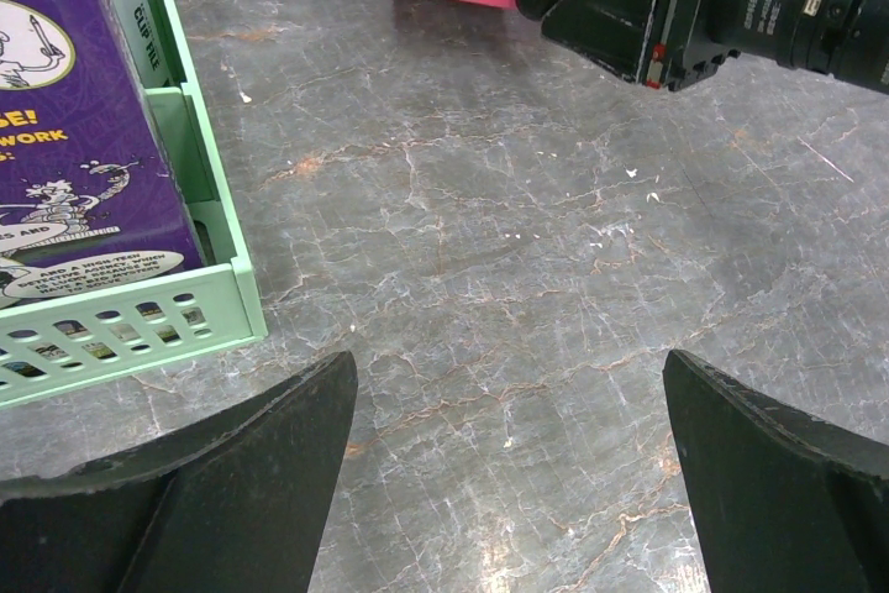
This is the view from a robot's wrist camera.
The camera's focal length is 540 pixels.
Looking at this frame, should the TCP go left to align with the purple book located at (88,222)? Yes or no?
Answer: yes
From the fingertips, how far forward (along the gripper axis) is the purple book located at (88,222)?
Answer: 3.7 centimetres
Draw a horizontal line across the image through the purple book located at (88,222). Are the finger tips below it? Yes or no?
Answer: yes
